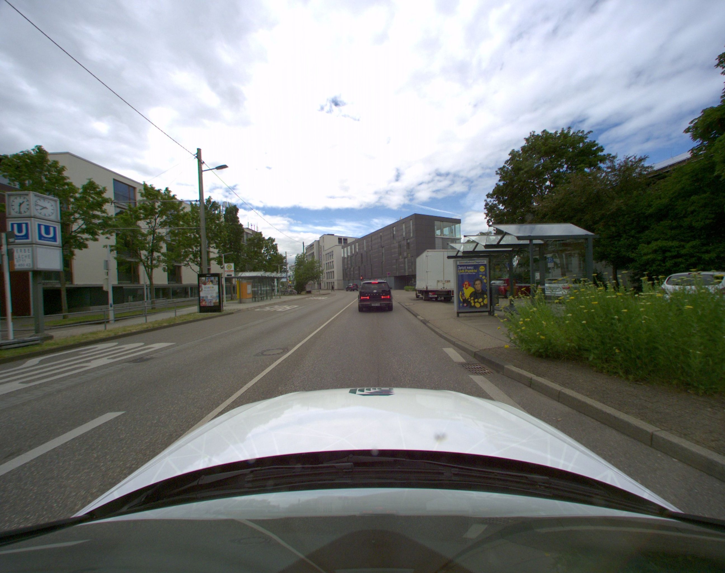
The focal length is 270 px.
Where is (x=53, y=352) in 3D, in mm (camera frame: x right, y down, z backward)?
(-8406, 1769, -7251)

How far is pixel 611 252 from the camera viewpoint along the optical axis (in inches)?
568

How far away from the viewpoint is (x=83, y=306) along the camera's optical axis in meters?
23.4

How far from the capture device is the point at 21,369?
586 centimetres

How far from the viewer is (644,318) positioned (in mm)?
3591

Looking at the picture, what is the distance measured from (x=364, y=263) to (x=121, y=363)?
62.2m

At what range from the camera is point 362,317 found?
12.4m

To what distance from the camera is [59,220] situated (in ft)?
29.6

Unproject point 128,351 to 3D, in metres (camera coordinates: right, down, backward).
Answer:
(-6.53, 1.79, -7.40)

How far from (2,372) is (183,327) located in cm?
569

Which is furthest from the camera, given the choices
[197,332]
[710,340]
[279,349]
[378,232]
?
[378,232]

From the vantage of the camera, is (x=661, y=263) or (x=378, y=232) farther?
(x=378, y=232)

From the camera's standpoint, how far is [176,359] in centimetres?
635

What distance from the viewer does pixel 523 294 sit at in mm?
6002

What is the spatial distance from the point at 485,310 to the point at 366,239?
57061mm

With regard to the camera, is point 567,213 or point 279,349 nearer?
point 279,349

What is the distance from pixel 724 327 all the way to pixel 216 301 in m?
18.6

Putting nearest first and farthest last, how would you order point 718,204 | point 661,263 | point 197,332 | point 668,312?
1. point 668,312
2. point 197,332
3. point 718,204
4. point 661,263

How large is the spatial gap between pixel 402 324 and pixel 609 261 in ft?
52.4

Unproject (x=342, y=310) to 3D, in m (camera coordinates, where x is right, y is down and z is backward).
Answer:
(-1.45, 1.48, -15.60)

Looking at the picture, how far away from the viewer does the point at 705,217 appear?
1109 cm

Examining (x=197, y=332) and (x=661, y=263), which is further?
(x=661, y=263)

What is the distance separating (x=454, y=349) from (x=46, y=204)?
43.4ft
